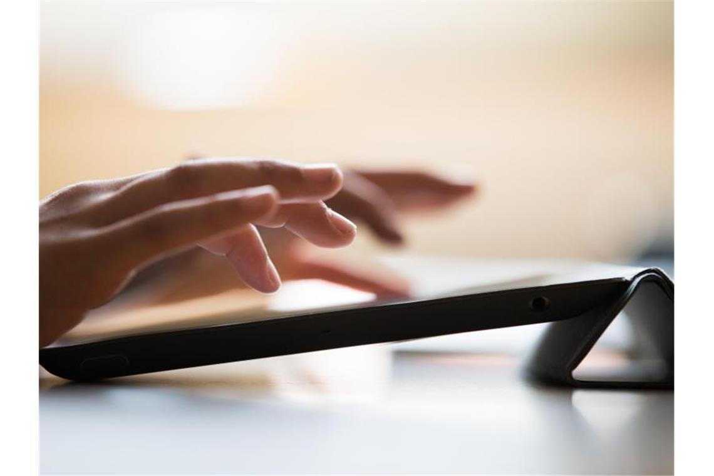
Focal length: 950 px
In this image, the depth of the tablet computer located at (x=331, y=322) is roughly 11 inches.
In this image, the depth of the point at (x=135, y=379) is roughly 12 inches.
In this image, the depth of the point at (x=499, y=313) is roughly 11 inches.
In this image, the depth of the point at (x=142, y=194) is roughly 12 inches.
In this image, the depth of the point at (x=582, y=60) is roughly 17 inches.
